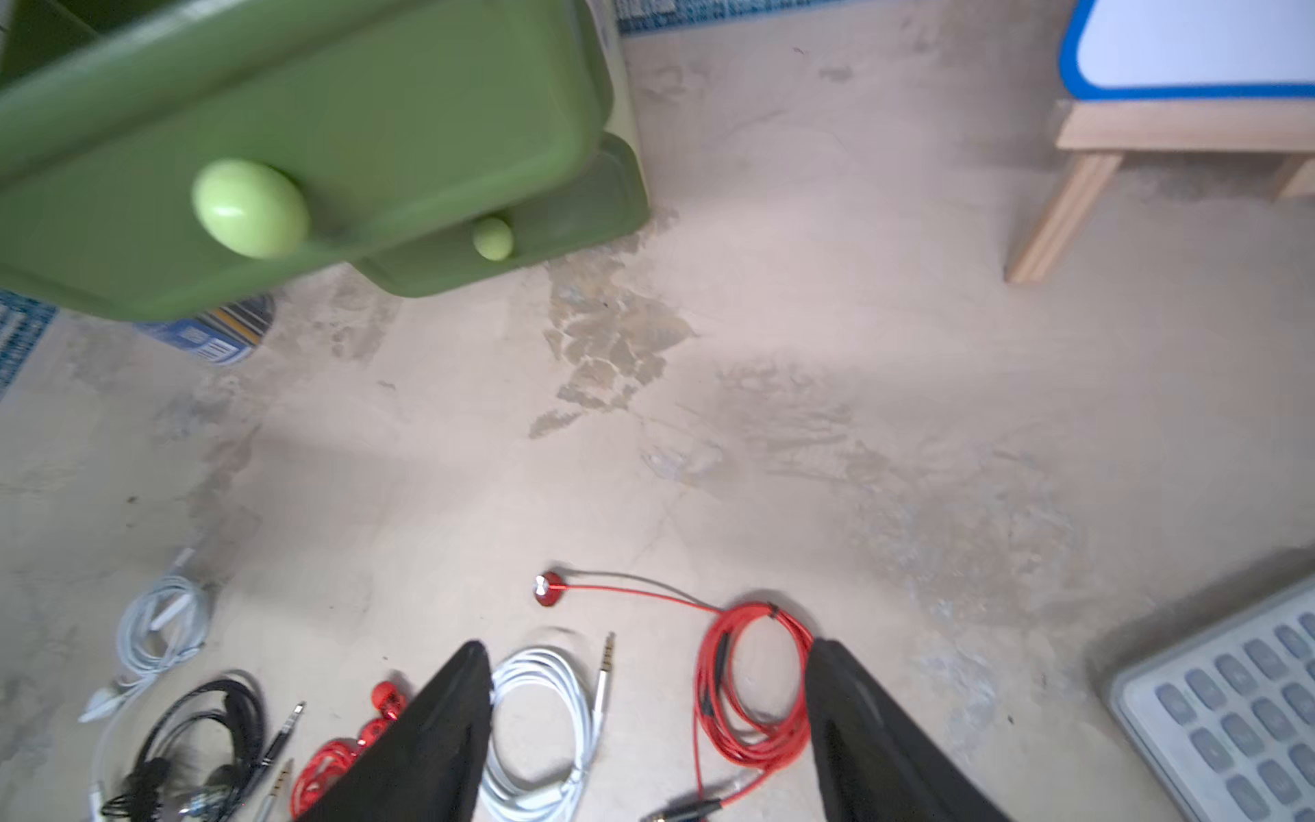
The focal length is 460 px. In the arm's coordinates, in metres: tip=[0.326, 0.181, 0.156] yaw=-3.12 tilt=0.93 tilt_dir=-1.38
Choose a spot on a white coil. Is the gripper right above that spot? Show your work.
White coil: pixel (549, 727)
Spot straight below the gripper: (718, 658)
Offset right in the image ≈ -0.087 m
Offset up in the image ≈ -0.030 m
Image right, in the arm's axes = (cos(yaw), sin(yaw)) = (cos(-3.12), sin(-3.12)) = (-1.000, -0.022)
Image up, in the arm's axes = (-sin(yaw), cos(yaw)) = (0.022, -1.000)
Move = offset right × image right + offset up × image up = -0.087 × (-1.000, -0.022) + (-0.030) × (0.022, -1.000) = (0.086, 0.032) m
Goal = tip + move = (0.326, 0.181) + (0.086, 0.032) = (0.412, 0.213) m
Length of the move = √(0.086² + 0.032²) = 0.092 m
Lined up (within 0.02 m)? 0.092 ≥ 0.02, so no
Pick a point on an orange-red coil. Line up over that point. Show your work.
Orange-red coil: pixel (753, 683)
Spot straight below the gripper: (718, 658)
Offset right in the image ≈ 0.015 m
Offset up in the image ≈ -0.010 m
Image right, in the arm's axes = (cos(yaw), sin(yaw)) = (cos(-3.12), sin(-3.12)) = (-1.000, -0.022)
Image up, in the arm's axes = (-sin(yaw), cos(yaw)) = (0.022, -1.000)
Move = offset right × image right + offset up × image up = 0.015 × (-1.000, -0.022) + (-0.010) × (0.022, -1.000) = (-0.015, 0.010) m
Goal = tip + move = (0.326, 0.181) + (-0.015, 0.010) = (0.311, 0.191) m
Length of the move = √((-0.015)² + 0.010²) = 0.018 m
Lined up before moving (within 0.02 m)? 0.018 < 0.02, so yes
